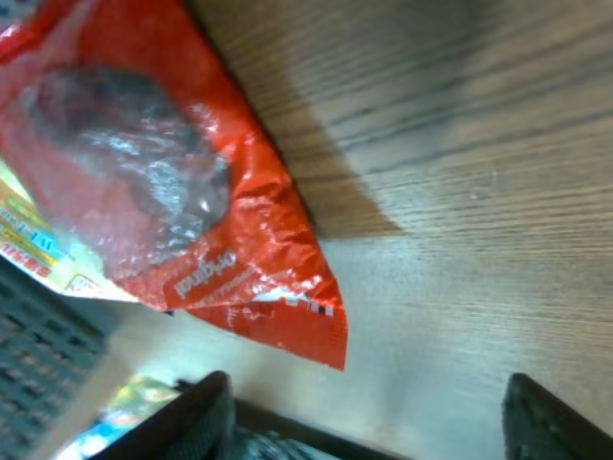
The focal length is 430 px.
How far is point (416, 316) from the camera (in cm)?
19.8
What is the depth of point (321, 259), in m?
0.17
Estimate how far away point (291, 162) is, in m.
0.16
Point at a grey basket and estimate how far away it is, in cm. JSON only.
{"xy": [23, 346], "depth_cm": 51.0}
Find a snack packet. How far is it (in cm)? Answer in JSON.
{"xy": [99, 94], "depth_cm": 13.0}
